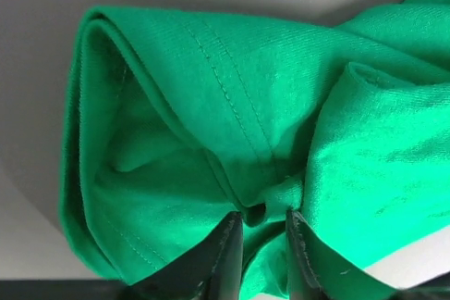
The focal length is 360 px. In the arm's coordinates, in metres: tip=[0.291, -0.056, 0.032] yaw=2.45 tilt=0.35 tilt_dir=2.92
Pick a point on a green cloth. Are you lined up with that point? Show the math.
Green cloth: at (392, 122)
Where the gripper would land: (262, 219)
Offset right in the image ≈ 0.041 m
Offset up in the image ≈ 0.047 m
Image right, in the arm's axes = (cos(yaw), sin(yaw)) = (cos(2.45), sin(2.45)) = (-0.770, 0.638)
Image up, in the arm's axes = (-sin(yaw), cos(yaw)) = (-0.638, -0.770)
Move = offset right × image right + offset up × image up = 0.041 × (-0.770, 0.638) + 0.047 × (-0.638, -0.770) = (-0.062, -0.010) m
Goal = tip + move = (0.291, -0.056) + (-0.062, -0.010) = (0.229, -0.066) m
Length of the move = √((-0.062)² + (-0.010)²) = 0.063 m
Lined up (within 0.02 m)? 0.063 ≥ 0.02, so no
